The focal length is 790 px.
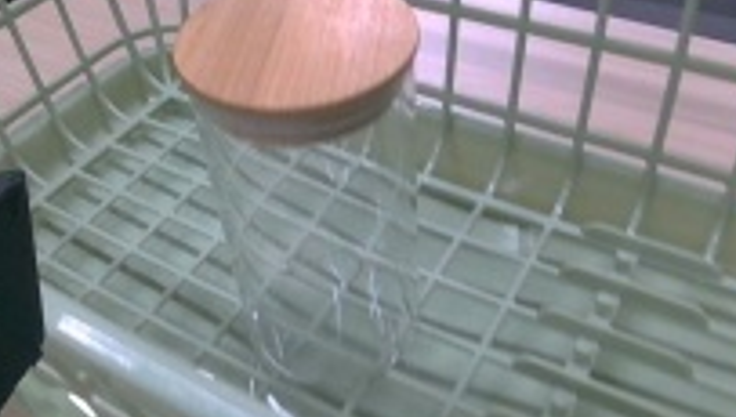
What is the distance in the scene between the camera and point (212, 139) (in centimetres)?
21.1

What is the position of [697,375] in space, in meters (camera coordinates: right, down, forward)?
(0.114, 0.057, 0.282)

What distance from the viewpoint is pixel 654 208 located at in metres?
0.321

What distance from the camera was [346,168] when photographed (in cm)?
20.7

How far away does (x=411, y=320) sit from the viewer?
291 mm

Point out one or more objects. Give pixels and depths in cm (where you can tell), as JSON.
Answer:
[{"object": "upright clear glass jar", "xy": [320, 259]}, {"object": "round wooden lid", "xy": [295, 48], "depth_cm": 20.7}]

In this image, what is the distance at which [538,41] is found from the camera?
1.608 feet

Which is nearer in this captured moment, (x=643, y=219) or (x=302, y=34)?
(x=302, y=34)

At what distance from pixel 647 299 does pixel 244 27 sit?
0.179 metres

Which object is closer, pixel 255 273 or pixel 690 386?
pixel 255 273

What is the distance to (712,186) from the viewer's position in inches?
12.58

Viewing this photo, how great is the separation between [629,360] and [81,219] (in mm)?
232

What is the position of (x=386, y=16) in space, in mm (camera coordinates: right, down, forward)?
(5, -54, 217)

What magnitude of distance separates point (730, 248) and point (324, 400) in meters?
0.165

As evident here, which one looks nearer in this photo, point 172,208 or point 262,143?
point 262,143

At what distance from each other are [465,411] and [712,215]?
126 millimetres

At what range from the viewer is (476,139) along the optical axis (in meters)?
0.355

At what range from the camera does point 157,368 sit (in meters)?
0.146
